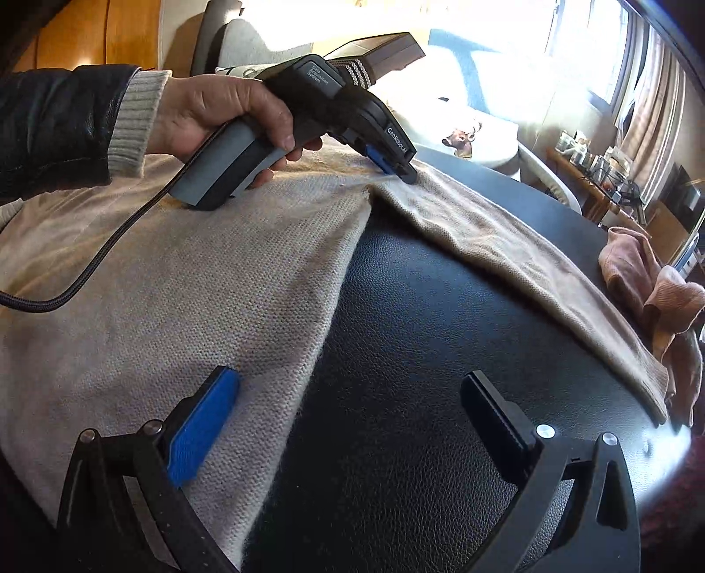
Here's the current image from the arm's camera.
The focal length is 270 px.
how about the spot at pixel column 543, row 315, is it farther than 80 mm from the camera Yes.
I want to know how far the spot at pixel column 417, row 353 is from the camera. Answer in millimetres. A rough figure will do. Approx. 143 mm.
what is distance of the spot at pixel column 389, row 446 to the camera
Answer in millimetres. A rough figure will do. Approx. 108 mm.
Next, the distance between the spot at pixel column 495, row 167 and the spot at pixel column 543, row 315. Answer in millimetres. A rough figure will do. Approx. 717 mm.
Find the depth of the spot at pixel column 440, row 336. Answer in millimetres. A rough figure will do. Approx. 152 mm.
